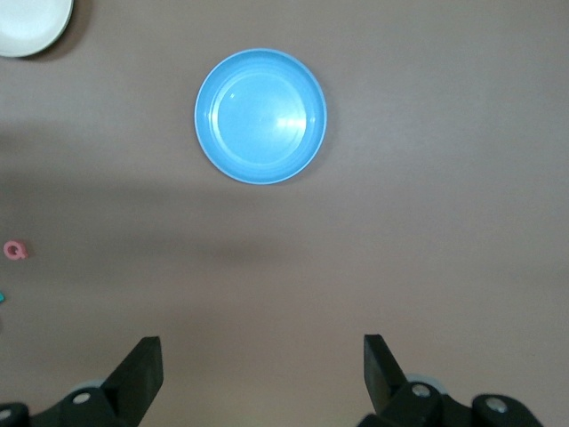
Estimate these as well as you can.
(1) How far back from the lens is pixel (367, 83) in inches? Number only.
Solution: 20.5
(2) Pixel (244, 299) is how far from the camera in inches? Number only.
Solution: 23.3
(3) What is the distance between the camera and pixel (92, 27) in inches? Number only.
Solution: 20.7
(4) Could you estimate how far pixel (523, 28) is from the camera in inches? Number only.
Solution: 19.6
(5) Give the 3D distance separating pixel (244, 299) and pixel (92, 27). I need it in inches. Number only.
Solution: 19.5
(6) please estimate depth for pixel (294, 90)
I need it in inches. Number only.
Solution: 20.6
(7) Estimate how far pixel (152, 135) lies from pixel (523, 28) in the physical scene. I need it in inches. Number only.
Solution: 22.9
